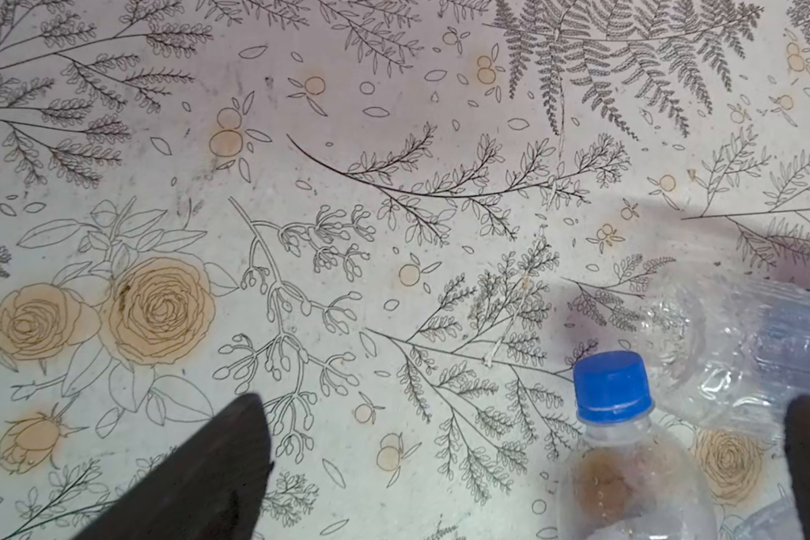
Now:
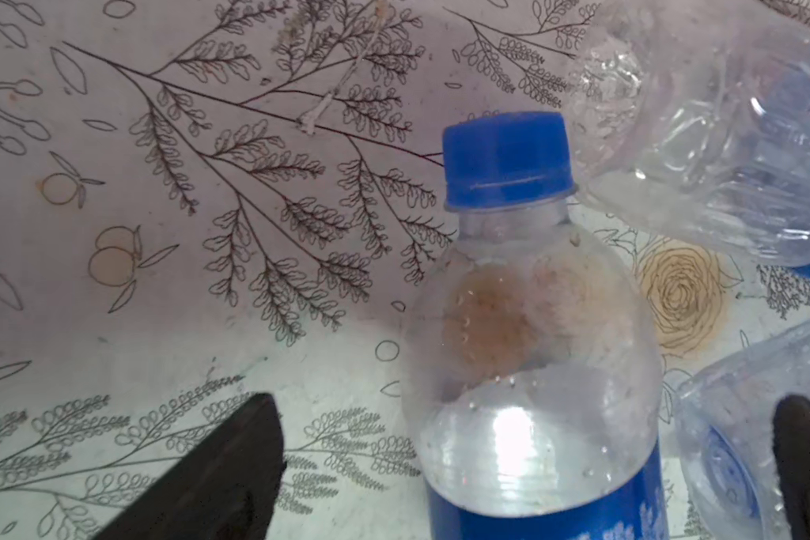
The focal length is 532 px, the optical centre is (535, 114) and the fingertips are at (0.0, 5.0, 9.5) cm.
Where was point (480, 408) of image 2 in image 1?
out of view
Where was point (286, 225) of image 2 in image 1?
[478, 426]
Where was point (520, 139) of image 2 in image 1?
[620, 380]
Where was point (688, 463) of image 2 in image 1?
out of view
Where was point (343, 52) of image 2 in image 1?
[506, 313]
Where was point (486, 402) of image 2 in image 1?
out of view
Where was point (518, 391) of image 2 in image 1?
[624, 534]
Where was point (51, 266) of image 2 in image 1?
[359, 460]
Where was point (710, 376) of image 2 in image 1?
[756, 521]
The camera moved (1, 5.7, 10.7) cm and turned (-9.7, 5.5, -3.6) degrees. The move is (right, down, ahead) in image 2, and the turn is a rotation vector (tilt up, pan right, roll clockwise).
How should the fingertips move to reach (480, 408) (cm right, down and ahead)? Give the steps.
Match in image 1: out of view, so can't triangulate
Depth ≈ 10.4 cm
Right of the camera ≈ -1.1 cm
Down from the camera ≈ 5.4 cm
Offset = (right, down, depth) − fingertips = (-1.1, 5.4, 10.4) − (0.0, 5.0, 9.5) = (-1.1, 0.4, 0.9) cm
Would the fingertips close on that exact spot? maybe
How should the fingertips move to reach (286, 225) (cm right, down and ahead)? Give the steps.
Match in image 1: (478, 426)
Lens distortion: small
With the camera's turn undone = (478, 426) rotated by (9.7, -5.5, 3.6) degrees = (416, 313)
Shift in x = 416 − 286 = 130 px
Pixels from centre = 416 − 535 = -119 px
Depth = (focal length × move right − pixels from centre × move ahead) / shift = (532 × 1 − (-119) × 10.7) / 130 = (532 − (-1273.3)) / 130 = 1805.3 / 130 = 13.9 cm
Right of the camera ≈ -6.4 cm
Down from the camera ≈ 2.7 cm
Offset = (right, down, depth) − fingertips = (-6.4, 2.7, 13.9) − (0.0, 5.0, 9.5) = (-6.4, -2.3, 4.4) cm
Would the fingertips close on that exact spot? no
